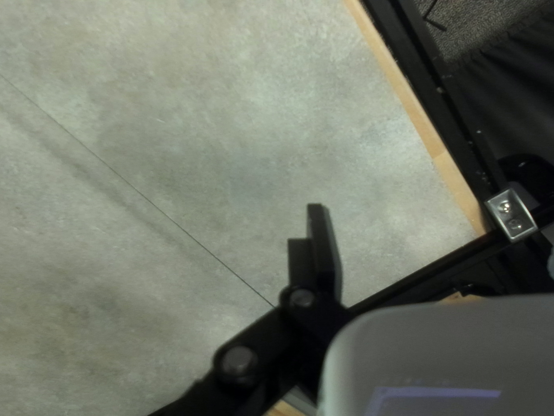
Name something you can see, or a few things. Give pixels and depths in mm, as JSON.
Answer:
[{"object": "black rail", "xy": [438, 93], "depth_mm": 240}]

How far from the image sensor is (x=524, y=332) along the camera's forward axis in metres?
0.073

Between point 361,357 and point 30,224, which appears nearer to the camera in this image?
point 361,357

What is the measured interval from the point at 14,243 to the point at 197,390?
25.7cm

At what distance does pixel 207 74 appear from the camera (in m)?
0.229

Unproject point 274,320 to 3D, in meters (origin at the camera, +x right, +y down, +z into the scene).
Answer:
(-0.001, 0.029, 0.106)

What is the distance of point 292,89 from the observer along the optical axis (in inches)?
9.20

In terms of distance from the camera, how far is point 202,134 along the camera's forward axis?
248 millimetres

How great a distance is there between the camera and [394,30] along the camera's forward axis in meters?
0.219

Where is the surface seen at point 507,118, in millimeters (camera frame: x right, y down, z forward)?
(450, -176, 794)

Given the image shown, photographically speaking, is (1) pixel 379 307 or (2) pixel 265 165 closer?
(2) pixel 265 165

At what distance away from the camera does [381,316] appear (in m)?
0.079

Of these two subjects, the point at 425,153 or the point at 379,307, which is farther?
the point at 379,307

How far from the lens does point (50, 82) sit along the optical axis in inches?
9.07

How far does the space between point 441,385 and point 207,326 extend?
300mm

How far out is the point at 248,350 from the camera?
9.6cm

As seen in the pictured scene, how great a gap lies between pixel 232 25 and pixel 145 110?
0.228ft

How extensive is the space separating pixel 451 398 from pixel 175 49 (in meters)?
0.211
